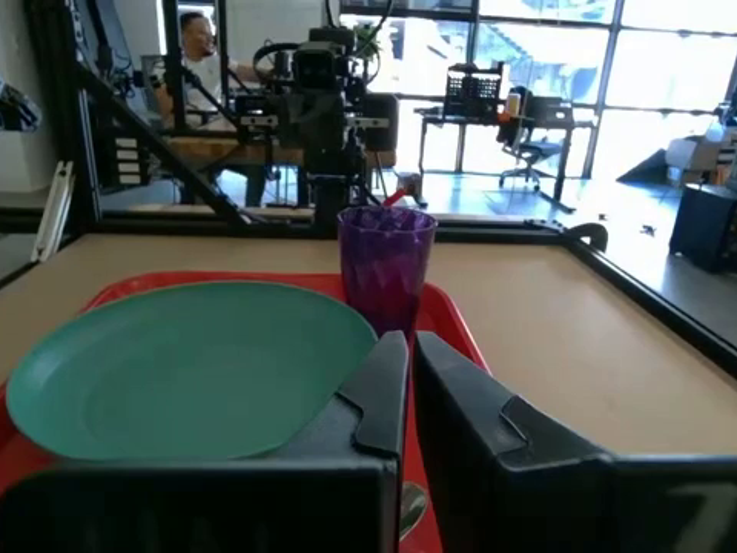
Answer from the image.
Prompt: Estimate the distance from the camera to the point at [713, 29]. No need to be exact. Don't use digits.
Response: one hundred eighty-four inches

Prompt: Estimate the distance from the camera to the point at [114, 389]. No need to be exact. Don't use digits.
Response: sixteen inches

Prompt: Estimate the distance from the camera to the point at [132, 314]. No need to be exact. Don't use digits.
Response: eighteen inches

Prompt: Estimate the distance from the camera to the point at [231, 329]. No need to be exact. Don't use digits.
Response: nineteen inches

Prompt: Estimate the distance from the camera to the point at [687, 114]. No need to be exact. Don't use digits.
Response: one hundred ninety-five inches

